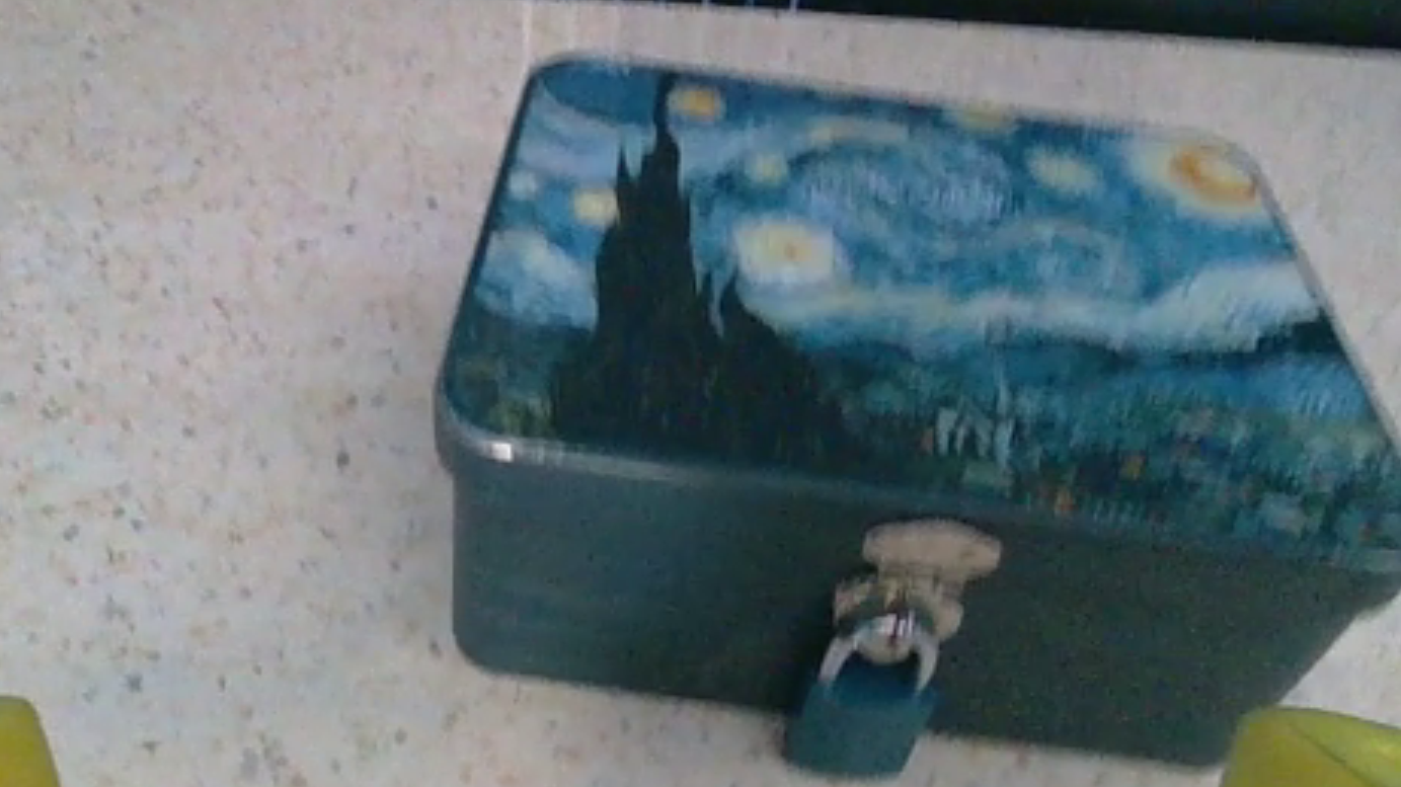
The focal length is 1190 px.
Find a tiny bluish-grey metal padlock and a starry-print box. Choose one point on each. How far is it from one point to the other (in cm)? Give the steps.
Tiny bluish-grey metal padlock: pixel (864, 715), depth ≈ 22.2 cm
Starry-print box: pixel (809, 357), depth ≈ 21.6 cm
Gap in the image plane ≈ 6.9 cm
Depth gap = 22.2 - 21.6 = 0.6 cm
Total distance = sqrt(gap in the image plane^2 + depth gap^2) = sqrt(6.9^2 + 0.6^2) = 6.9 cm
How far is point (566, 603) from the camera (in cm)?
22.4
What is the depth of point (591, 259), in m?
0.230
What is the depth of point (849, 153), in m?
0.265
